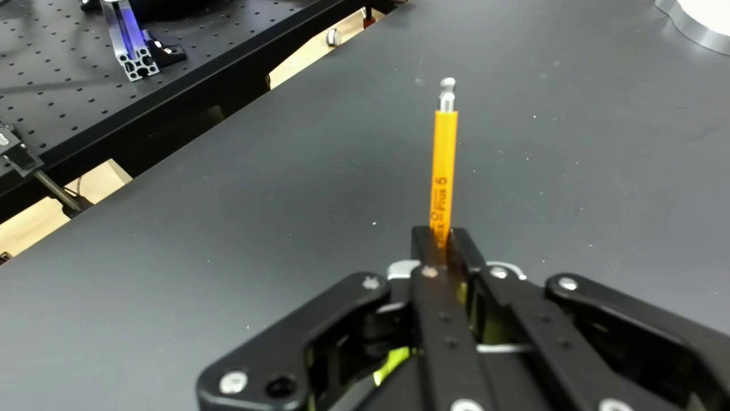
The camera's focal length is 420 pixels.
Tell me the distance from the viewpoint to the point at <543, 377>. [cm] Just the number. 8.5
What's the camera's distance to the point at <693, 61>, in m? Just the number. 0.429
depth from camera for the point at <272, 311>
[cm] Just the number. 29.5
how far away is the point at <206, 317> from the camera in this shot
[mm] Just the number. 296
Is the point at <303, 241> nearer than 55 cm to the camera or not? Yes.
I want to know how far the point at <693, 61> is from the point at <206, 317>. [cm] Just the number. 51.9
